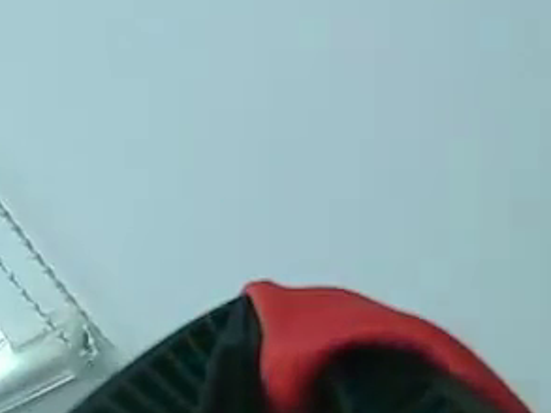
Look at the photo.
point 420,404/point 232,109 closer to camera: point 420,404
measured depth of point 55,45: 0.496 m
camera depth of point 200,136: 0.510 m
depth at point 407,301: 0.547 m
point 422,152 distance from lens: 0.501 m
point-to-point distance point 407,301–point 422,152: 0.104 m
